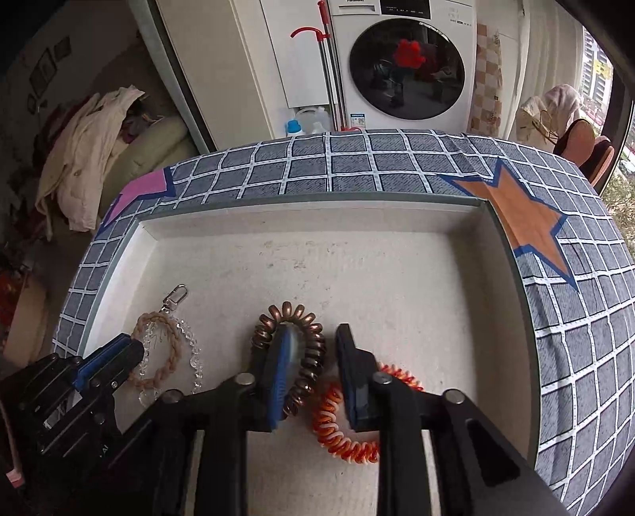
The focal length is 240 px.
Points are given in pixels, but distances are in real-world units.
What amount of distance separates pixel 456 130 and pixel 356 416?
1280 millimetres

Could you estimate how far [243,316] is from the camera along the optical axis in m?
0.148

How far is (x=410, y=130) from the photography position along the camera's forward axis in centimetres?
23.8

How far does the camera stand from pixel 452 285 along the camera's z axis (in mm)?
135

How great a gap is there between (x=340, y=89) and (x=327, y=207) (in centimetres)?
87.6

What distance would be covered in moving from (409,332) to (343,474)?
86mm

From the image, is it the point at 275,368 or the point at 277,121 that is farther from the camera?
the point at 277,121

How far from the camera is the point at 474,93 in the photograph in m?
0.699

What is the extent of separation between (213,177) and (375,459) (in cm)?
29.5

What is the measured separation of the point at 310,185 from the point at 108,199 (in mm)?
880

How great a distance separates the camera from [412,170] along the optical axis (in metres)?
0.201

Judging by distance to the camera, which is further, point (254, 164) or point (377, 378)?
point (254, 164)

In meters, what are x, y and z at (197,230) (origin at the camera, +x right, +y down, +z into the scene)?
(-0.095, -0.034, 0.188)

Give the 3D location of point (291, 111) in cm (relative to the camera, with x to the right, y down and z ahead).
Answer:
(-9.4, -77.0, 99.7)

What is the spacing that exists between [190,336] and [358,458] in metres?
0.125

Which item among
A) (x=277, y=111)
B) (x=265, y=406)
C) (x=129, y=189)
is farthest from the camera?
(x=277, y=111)

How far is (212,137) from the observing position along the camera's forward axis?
832 millimetres

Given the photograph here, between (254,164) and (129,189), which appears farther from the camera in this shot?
(129,189)

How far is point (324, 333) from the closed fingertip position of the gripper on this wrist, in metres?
0.009

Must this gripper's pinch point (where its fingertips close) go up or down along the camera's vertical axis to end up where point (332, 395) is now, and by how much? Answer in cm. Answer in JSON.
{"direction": "down", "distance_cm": 2.5}

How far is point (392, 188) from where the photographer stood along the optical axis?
0.626 ft

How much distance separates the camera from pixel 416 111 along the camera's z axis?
837mm

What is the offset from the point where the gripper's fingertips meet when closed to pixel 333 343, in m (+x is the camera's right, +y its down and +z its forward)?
(0.012, 0.003, 0.000)

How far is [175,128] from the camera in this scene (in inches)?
29.18

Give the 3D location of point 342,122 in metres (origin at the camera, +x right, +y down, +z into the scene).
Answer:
(0.126, -0.584, 0.830)

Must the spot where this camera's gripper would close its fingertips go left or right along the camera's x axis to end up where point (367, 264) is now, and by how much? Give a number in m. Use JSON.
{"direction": "right", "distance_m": 0.035}

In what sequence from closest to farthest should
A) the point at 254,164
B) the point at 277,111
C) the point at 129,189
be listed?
1. the point at 254,164
2. the point at 129,189
3. the point at 277,111
